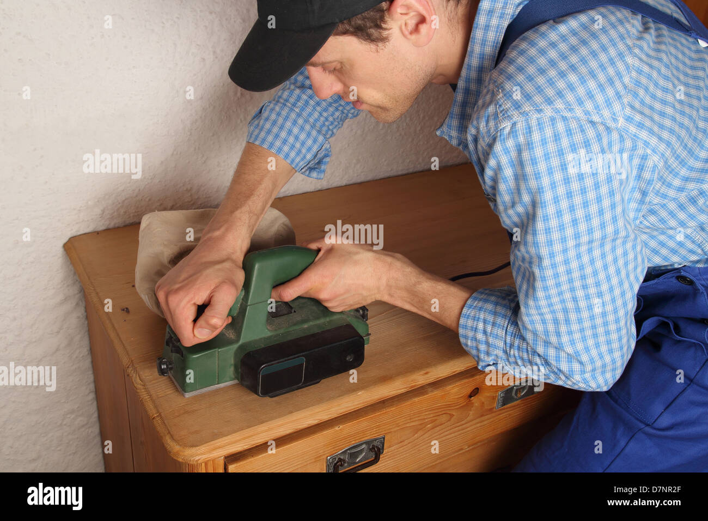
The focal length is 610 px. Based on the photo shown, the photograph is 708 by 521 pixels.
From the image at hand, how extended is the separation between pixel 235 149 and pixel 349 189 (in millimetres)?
298

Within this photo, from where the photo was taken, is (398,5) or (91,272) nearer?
(398,5)

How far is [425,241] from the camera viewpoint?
119 centimetres

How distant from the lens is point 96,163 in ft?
3.54

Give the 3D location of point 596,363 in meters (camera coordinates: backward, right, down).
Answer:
(-0.73, 0.29, 0.13)

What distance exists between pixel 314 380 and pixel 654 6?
65cm

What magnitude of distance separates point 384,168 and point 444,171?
0.18 meters

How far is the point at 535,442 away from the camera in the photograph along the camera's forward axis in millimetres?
1102

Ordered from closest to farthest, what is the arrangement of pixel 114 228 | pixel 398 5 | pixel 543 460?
1. pixel 398 5
2. pixel 543 460
3. pixel 114 228

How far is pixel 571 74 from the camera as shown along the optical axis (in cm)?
64

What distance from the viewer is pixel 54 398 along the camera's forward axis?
122 centimetres

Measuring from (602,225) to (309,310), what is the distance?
1.29ft

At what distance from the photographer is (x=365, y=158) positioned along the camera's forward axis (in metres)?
1.42

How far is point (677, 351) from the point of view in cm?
85

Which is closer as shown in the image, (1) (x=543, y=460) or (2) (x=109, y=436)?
(1) (x=543, y=460)

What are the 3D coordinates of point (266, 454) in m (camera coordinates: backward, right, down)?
(-0.75, -0.11, 0.24)

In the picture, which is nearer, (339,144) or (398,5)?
(398,5)

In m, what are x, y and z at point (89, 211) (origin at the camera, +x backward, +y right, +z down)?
(-1.11, -0.49, -0.09)

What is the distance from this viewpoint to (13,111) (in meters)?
0.97

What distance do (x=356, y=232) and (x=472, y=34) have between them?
1.69 feet

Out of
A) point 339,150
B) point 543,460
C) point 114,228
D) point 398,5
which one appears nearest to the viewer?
point 398,5

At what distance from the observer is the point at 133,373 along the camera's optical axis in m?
0.81
